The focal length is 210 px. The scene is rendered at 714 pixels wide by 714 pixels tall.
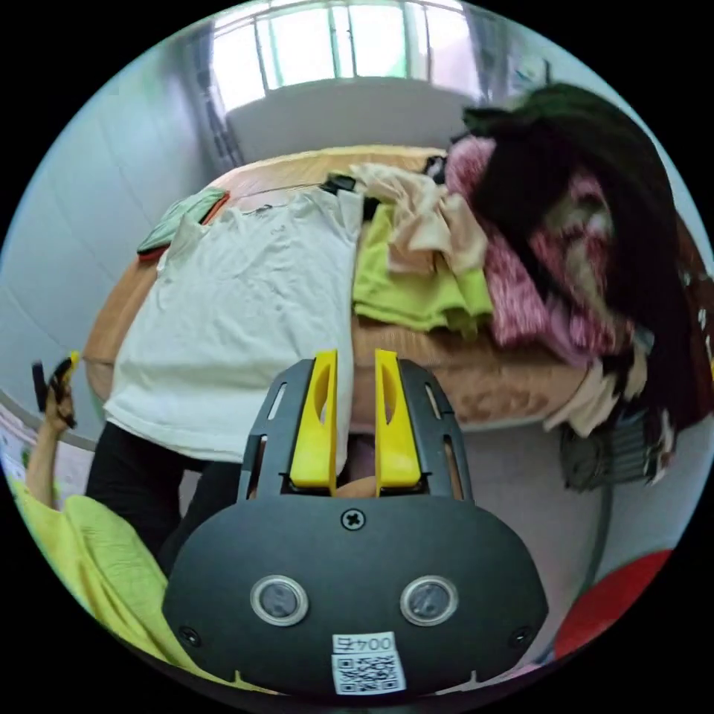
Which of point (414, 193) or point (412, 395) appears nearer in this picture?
point (412, 395)

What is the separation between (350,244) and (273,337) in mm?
250

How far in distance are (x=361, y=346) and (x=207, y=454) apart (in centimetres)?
28.8

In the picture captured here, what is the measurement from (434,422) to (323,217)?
552mm

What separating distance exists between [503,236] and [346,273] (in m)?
0.32

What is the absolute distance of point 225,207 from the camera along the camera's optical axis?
0.59 meters

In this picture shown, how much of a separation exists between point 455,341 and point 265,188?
0.92m

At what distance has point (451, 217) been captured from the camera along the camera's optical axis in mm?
307

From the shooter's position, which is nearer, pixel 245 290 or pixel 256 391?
pixel 256 391

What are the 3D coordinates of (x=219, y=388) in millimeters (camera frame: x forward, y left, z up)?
(287, 221, -43)

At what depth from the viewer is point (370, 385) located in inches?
11.51

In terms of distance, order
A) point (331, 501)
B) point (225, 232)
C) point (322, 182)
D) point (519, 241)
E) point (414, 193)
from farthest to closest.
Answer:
point (322, 182)
point (225, 232)
point (414, 193)
point (519, 241)
point (331, 501)

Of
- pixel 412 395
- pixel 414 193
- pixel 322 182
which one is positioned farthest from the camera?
pixel 322 182

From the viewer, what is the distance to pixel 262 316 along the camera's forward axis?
0.32 meters

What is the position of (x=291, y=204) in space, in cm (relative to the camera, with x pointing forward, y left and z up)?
(48.9, 19.7, 46.2)

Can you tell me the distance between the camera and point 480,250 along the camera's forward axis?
0.29 meters

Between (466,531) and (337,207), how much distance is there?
1.941 ft

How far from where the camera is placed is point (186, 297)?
1.211 feet

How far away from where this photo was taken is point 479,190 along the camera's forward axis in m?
0.28

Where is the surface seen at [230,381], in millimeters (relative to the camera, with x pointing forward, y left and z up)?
(286, 199, -31)

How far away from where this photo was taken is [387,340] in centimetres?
29.3

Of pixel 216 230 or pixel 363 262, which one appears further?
pixel 216 230

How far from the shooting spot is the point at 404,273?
0.33 m
